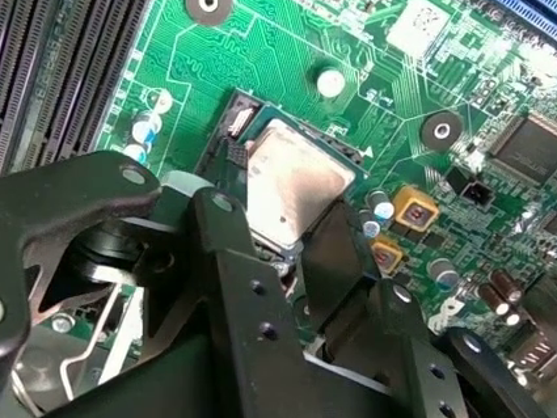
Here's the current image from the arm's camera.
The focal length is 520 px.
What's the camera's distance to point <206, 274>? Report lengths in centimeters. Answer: 9.0 centimeters.
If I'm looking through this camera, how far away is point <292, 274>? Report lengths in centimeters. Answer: Close to 17.4 centimeters.
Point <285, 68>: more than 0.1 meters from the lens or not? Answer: yes
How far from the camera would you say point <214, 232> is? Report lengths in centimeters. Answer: I'd say 10.0 centimeters.
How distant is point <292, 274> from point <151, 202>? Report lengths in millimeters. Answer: That's roughly 78 millimeters.
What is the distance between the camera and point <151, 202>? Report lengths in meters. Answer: It's about 0.105 meters away.
